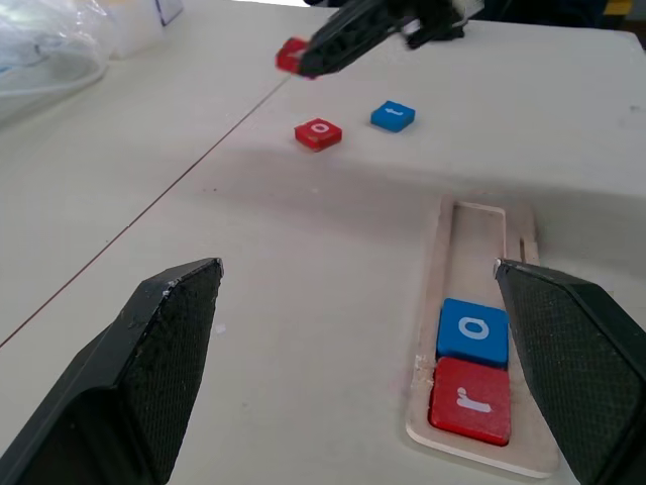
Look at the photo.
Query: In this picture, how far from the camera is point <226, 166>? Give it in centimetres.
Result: 30.9
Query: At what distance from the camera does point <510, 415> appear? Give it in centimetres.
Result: 16.7
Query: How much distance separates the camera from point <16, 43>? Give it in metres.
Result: 0.353
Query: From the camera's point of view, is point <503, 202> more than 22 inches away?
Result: Nope
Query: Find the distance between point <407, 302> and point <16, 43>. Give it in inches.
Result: 16.4
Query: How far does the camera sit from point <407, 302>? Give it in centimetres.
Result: 21.4
